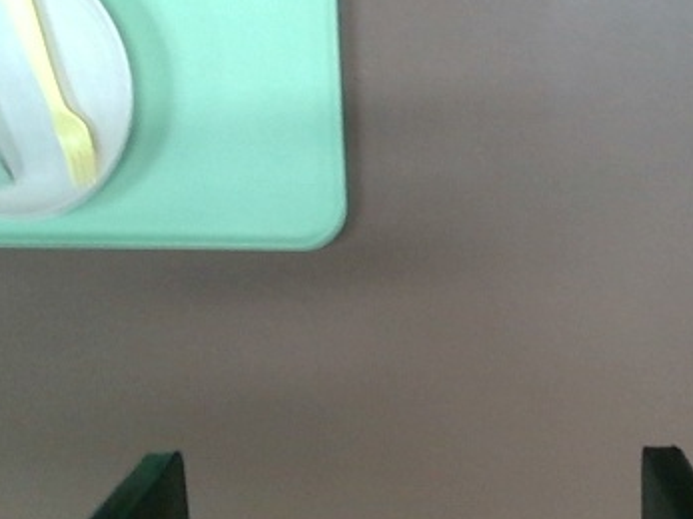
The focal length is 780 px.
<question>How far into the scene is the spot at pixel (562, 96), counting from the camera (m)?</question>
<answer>approx. 0.506 m</answer>
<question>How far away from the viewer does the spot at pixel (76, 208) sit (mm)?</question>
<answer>approx. 614 mm</answer>
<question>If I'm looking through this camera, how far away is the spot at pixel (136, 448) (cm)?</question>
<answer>approx. 66.7 cm</answer>
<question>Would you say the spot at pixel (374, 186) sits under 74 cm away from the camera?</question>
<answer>yes</answer>
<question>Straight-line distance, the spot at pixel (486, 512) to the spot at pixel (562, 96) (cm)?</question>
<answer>approx. 32.5 cm</answer>
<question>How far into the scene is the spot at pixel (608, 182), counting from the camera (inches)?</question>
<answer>approx. 20.3 in</answer>
